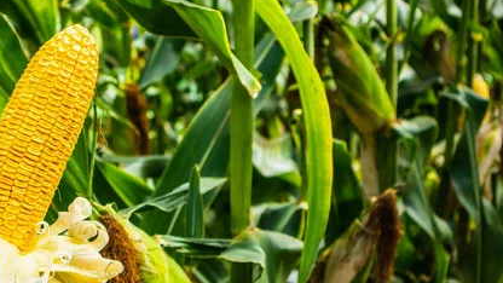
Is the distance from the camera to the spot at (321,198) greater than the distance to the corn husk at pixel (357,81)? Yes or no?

No.

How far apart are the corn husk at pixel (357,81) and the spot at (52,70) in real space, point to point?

Approximately 49.7 centimetres.

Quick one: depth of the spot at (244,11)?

Somewhere near 112.9 centimetres.

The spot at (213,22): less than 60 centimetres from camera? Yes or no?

No.

